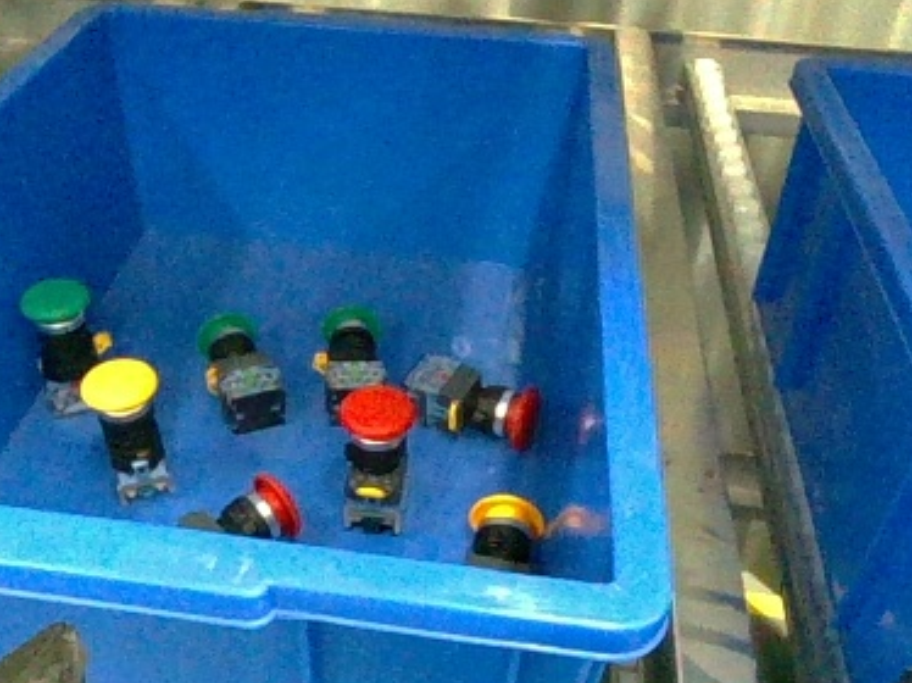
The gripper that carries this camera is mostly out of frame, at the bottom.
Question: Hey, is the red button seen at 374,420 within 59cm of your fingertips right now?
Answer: yep

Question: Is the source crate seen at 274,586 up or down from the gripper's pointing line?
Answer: down

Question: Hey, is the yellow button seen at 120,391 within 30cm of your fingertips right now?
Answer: nope

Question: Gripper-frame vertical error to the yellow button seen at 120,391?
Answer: down: 15.4cm

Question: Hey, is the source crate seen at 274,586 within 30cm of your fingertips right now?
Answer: yep

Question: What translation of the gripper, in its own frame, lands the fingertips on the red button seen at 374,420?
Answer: left: 1.7cm, down: 16.7cm and forward: 37.4cm

